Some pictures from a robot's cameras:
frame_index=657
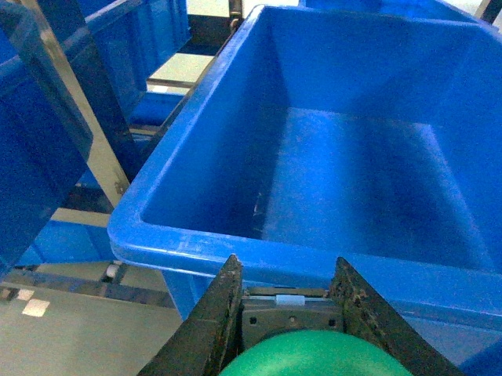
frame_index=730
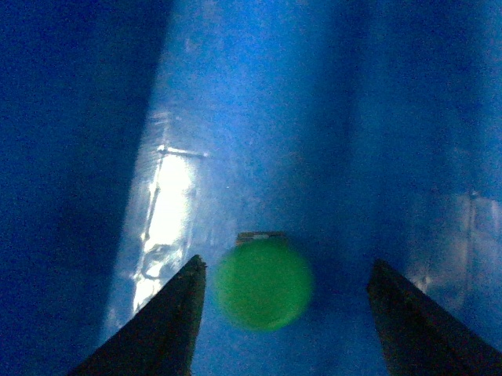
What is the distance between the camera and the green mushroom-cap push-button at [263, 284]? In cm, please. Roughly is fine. 11cm
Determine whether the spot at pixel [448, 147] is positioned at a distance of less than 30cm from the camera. Yes
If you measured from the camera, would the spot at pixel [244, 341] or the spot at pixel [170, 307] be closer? The spot at pixel [170, 307]
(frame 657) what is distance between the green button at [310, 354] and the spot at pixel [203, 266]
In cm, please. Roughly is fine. 10cm
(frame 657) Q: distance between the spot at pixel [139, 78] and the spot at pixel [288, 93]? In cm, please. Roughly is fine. 28cm
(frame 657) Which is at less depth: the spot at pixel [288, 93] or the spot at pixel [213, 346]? The spot at pixel [213, 346]
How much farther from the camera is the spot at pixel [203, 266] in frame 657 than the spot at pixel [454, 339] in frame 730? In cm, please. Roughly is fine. 8cm
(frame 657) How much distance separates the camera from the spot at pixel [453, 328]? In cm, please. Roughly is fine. 17cm
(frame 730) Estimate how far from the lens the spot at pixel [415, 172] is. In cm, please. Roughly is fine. 22cm
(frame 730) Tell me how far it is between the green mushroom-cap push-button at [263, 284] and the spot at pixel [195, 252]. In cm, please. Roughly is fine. 10cm
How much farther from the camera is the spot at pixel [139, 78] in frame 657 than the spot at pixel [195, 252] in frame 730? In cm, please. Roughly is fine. 37cm
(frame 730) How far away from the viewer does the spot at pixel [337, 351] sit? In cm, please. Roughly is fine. 20cm
